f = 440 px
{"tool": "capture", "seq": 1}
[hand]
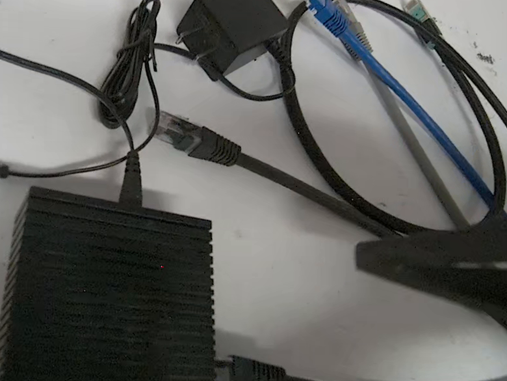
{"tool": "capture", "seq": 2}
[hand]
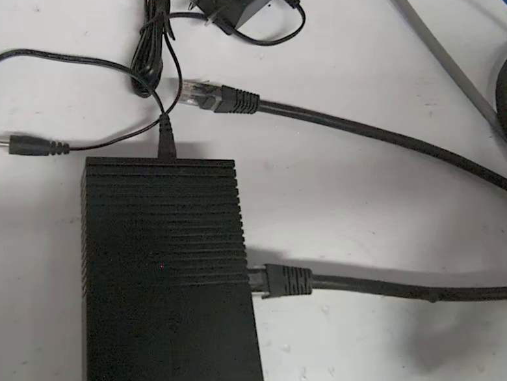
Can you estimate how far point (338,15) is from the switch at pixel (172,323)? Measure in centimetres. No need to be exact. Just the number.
22
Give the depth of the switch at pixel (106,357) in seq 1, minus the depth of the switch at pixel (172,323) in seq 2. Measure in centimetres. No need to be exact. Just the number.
-4
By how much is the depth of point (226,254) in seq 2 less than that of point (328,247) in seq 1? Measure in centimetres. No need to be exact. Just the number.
5
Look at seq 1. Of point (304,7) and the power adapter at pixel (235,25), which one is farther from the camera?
point (304,7)
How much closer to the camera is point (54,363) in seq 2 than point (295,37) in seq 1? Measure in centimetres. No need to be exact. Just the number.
12
